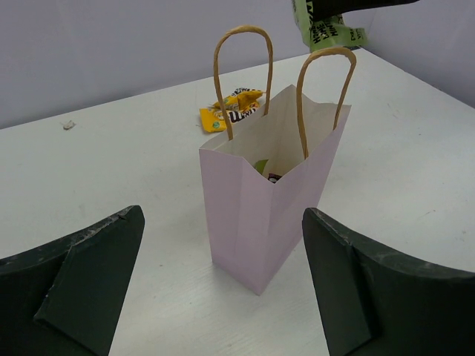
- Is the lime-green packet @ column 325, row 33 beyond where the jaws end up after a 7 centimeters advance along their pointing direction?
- Yep.
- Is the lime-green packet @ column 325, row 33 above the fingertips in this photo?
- Yep.
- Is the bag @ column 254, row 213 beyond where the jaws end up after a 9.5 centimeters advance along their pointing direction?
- Nope.
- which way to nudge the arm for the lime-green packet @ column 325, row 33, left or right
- Right.
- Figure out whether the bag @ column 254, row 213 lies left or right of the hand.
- Right.
